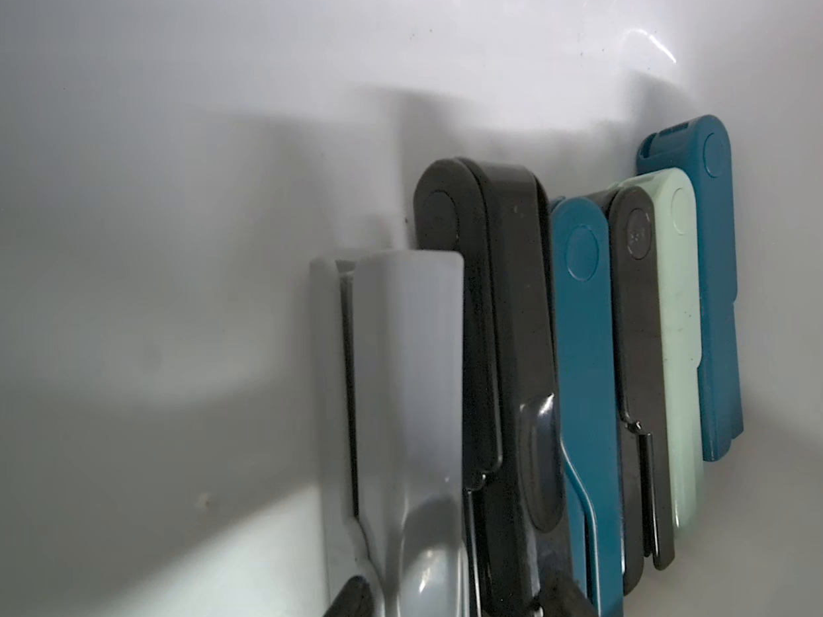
Question: Suppose a haze effect is added that grows stronger toward the bottom of the picture; which of the black stapler at column 513, row 284 or the grey pliers at column 409, row 401 looks hazier?
Answer: The grey pliers

Question: Measuring in pixels up from the bottom edge of the photo, is the grey pliers at column 409, row 401 at a lesser height than the black stapler at column 513, row 284?
Answer: Yes

